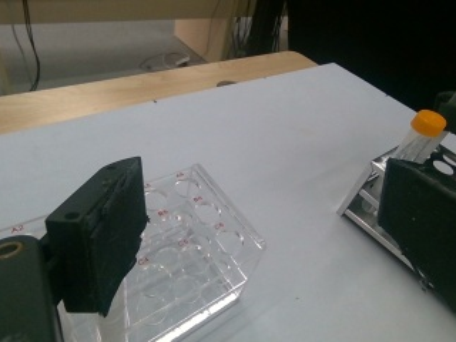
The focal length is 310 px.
The width of the orange cap @ column 429, row 123 is 20 mm.
